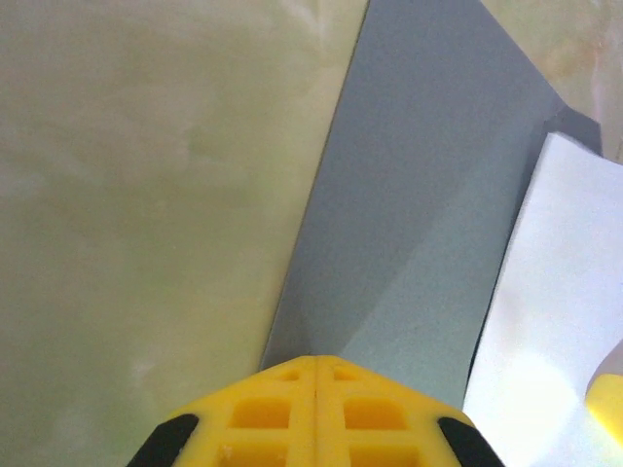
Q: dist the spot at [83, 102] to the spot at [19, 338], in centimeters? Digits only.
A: 4.0
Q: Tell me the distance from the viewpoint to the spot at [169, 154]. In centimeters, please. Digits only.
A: 7.2
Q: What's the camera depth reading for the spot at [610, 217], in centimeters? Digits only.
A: 14.8
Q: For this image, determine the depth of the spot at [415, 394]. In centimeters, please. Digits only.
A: 7.2
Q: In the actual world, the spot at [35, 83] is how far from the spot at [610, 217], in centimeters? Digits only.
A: 18.4
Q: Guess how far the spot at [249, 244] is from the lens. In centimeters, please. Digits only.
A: 8.3
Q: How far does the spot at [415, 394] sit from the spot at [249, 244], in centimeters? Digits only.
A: 4.5
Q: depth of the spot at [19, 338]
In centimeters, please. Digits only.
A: 6.1
